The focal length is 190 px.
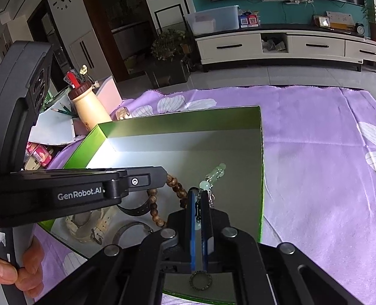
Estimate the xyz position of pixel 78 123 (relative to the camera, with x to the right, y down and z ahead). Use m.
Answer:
(-0.291, -0.076, 0.424)

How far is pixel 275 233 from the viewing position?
0.539ft

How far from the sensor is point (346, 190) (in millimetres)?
160

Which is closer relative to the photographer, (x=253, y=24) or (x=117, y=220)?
(x=117, y=220)

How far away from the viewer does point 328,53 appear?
3.711 feet

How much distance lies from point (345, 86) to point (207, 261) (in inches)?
65.27

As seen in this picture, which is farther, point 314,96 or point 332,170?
point 314,96

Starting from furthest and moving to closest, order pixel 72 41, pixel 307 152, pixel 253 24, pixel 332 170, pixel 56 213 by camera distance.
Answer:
pixel 72 41
pixel 253 24
pixel 307 152
pixel 332 170
pixel 56 213

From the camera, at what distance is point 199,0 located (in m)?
1.427

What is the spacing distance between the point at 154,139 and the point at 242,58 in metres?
1.572

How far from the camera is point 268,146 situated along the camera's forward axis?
0.833 ft

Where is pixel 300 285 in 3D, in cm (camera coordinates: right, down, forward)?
(3.7, 4.6, 4.2)

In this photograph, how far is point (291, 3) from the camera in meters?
1.135

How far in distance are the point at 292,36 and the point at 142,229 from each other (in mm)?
1740

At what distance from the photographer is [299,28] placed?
1128 mm

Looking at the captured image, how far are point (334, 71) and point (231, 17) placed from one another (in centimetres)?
107.1

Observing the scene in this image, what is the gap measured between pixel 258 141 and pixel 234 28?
5.237 feet

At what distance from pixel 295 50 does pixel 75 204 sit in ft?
5.932

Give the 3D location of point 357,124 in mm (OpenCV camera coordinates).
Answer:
(294, -48, 219)

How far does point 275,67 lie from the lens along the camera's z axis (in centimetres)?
144.7

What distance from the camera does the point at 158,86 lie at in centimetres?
175.4

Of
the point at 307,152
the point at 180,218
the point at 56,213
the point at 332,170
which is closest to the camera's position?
the point at 56,213

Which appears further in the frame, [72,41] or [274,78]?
[72,41]
